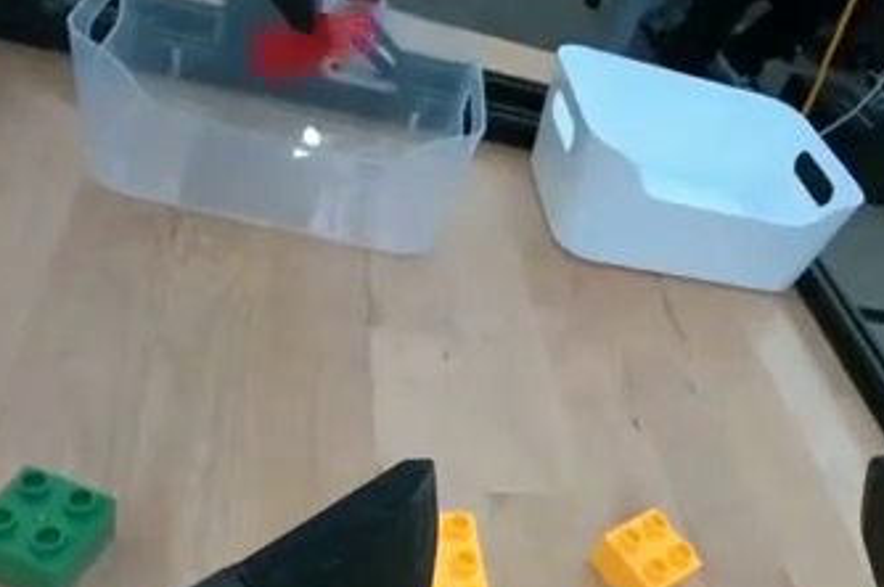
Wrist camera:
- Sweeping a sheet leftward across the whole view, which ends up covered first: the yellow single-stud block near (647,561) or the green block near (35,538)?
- The yellow single-stud block
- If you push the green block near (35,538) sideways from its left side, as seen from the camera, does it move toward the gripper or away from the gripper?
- Toward the gripper
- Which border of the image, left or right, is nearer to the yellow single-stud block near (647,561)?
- Right
